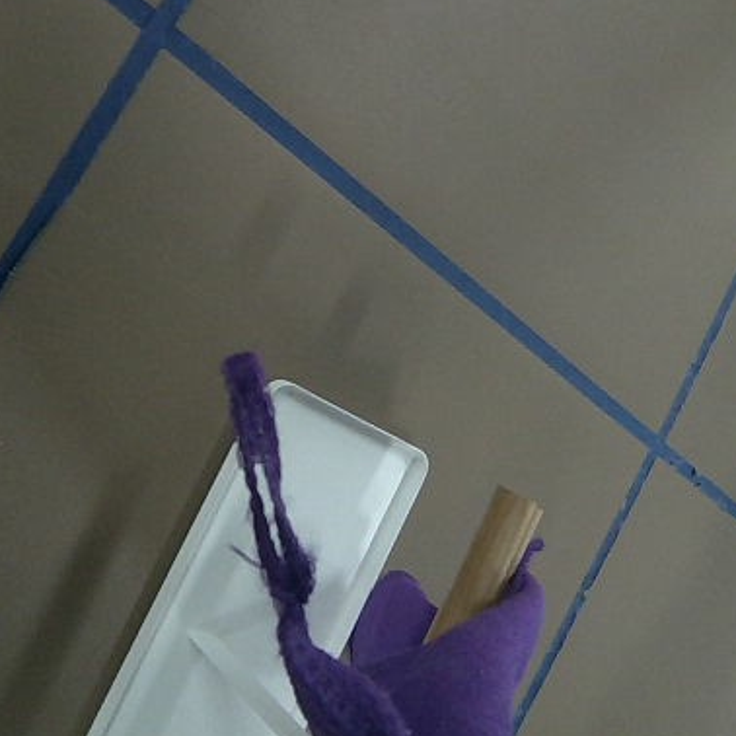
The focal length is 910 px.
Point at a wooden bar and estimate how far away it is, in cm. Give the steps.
Position in the image: (493, 546)
Endpoints: (461, 561), (505, 581)
Apparent size = sqrt((505 - 461)**2 + (581 - 561)**2) = 48 px
Physical size ~ 1.7 cm
Distance = focal length * physical size / apparent size = 910 * 1.7 / 48 = 32.2 cm
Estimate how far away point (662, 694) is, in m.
0.635
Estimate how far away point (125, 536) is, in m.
0.389
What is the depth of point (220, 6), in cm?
37.0
